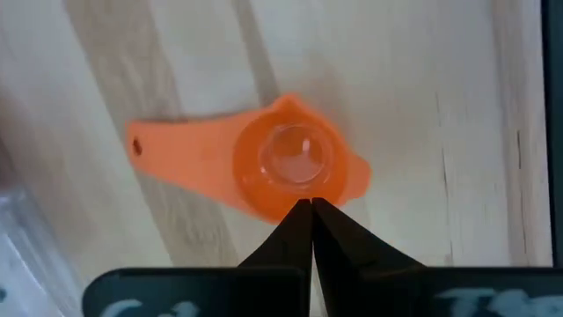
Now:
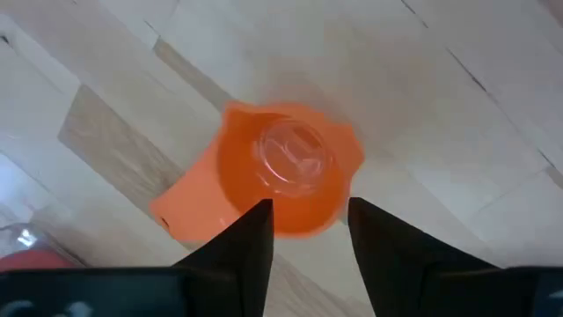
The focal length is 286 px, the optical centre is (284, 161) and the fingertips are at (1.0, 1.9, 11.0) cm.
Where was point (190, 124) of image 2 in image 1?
[221, 78]
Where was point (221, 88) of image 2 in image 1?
[272, 70]
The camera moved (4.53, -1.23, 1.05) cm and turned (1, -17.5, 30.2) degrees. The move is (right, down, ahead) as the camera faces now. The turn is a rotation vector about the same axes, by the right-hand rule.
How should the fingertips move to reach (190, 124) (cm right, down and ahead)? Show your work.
Same point in image 1: (221, 78)
Lens distortion: small
With the camera's turn undone = (221, 78) rotated by (-1, 17.5, -30.2) degrees = (275, 105)
Disparity in x = 275 - 190 = 85 px
Pixels from centre = 275 - 284 = -9 px
Depth = (focal length * move right - pixels from centre * move ahead) / disparity = (286 * 4.53 - (-9) * 1.05) / 85 = (1295.58 - (-9.45)) / 85 = 1305.03 / 85 = 15.4 cm
Right of the camera = (x - centre x) * depth / focal length = (190 - 284) * 15.4 / 286 = -5.1 cm
Down from the camera = (y - centre y) * depth / focal length = (124 - 161) * 15.4 / 286 = -2.0 cm
Offset = (right, down, depth) - fingertips = (-5.1, -2.0, 15.4) - (1.0, 1.9, 11.0) = (-6.1, -3.9, 4.4) cm
Between the fingers? no
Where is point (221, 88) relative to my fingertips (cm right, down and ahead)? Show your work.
Same point in image 1: (272, 70)
Lens distortion: small
With the camera's turn undone = (272, 70) rotated by (-1, 17.5, -30.2) degrees = (313, 70)
Disparity in x = 313 - 221 = 92 px
Pixels from centre = 313 - 284 = 29 px
Depth = (focal length * move right - pixels from centre * move ahead) / disparity = (286 * 4.53 - 29 * 1.05) / 92 = (1295.58 - 30.45) / 92 = 1265.13 / 92 = 13.8 cm
Right of the camera = (x - centre x) * depth / focal length = (221 - 284) * 13.8 / 286 = -3.0 cm
Down from the camera = (y - centre y) * depth / focal length = (88 - 161) * 13.8 / 286 = -3.5 cm
Offset = (right, down, depth) - fingertips = (-3.0, -3.5, 13.8) - (1.0, 1.9, 11.0) = (-4.0, -5.4, 2.8) cm
Between the fingers? no
